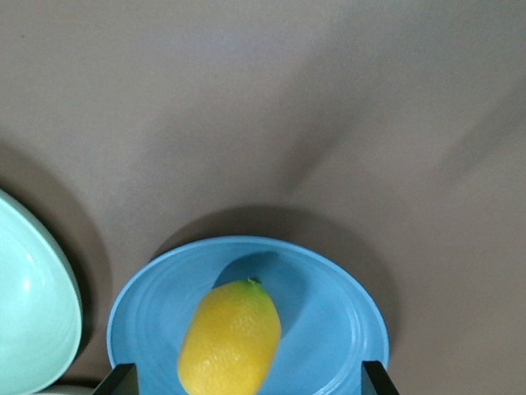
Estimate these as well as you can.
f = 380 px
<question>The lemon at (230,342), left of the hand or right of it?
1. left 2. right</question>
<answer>1. left</answer>
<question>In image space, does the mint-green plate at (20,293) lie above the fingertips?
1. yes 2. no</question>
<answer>1. yes</answer>
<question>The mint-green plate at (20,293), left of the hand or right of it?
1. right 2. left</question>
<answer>2. left</answer>
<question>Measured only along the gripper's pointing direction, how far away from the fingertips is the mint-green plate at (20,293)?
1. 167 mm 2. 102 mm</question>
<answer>2. 102 mm</answer>
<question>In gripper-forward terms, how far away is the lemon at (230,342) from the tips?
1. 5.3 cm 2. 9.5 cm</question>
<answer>1. 5.3 cm</answer>
